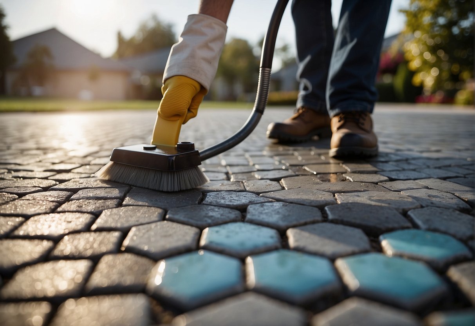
**Question:** 60 mm of clearance, enough for the brown leather boot located at (300, 127)? Write 1 for yes and 0 for no.
**Answer:** 0

**Question:** Is it the white sleeve or the brown leather boot located at (300, 127) that's farther from the camera?
**Answer:** It would be the brown leather boot.

**Question:** Which is further off, the hexagonal paver located at (392, 280) or the brush head?
**Answer:** It would be the brush head.

